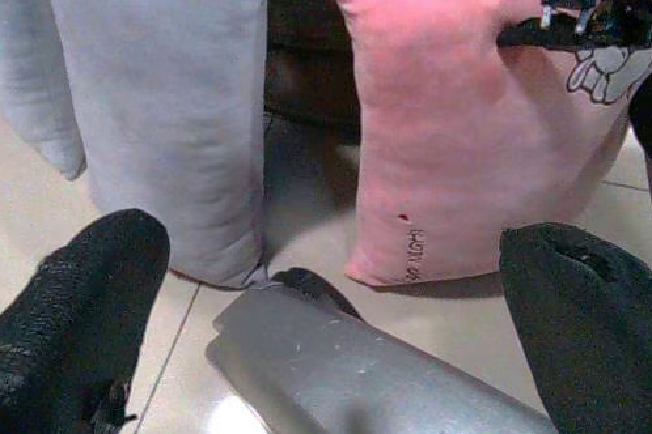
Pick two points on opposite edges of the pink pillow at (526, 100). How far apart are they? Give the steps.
True size ≈ 19.2 cm
Edge pixels: (363, 111), (627, 94)
Size in pixels = √((627 - 363)² + (111 - 94)²) = 265 px
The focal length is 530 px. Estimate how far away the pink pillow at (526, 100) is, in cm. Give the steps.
Distance = focal length × true size / size in pixels = 530 × 19.2 / 265 = 38.4 cm
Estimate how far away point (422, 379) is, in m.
0.179
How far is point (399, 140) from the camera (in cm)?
43.7
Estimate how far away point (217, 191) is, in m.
0.523
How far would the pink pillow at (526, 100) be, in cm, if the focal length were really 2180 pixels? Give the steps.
Distance = focal length × true size / size in pixels = 2180 × 19.2 / 265 = 157.9 cm
